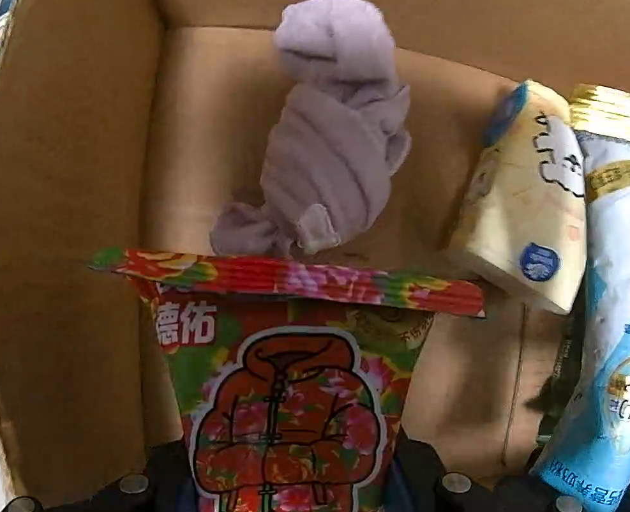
distance from camera to the cream tissue pack at (x=523, y=203) in cm? Format: JSON

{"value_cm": 15.0}

From where this photo was taken, how far away is the red floral packet at (x=288, y=415) in cm? Format: JSON

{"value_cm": 8.0}

Can you tell how far the open cardboard box at (x=66, y=190) is from the camera in cm? Format: JSON

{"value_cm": 9.4}

Which of the surface at (x=177, y=264) and the surface at (x=94, y=488) is at the front, depth-wise? Format: JSON

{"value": "surface at (x=177, y=264)"}

What is the depth value of the rolled lilac cloth at (x=332, y=128) in cm? Format: JSON

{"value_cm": 13.1}

How far off is the cream tissue pack at (x=523, y=203) from the surface at (x=72, y=67) in cm? Format: JSON

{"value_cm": 17.1}

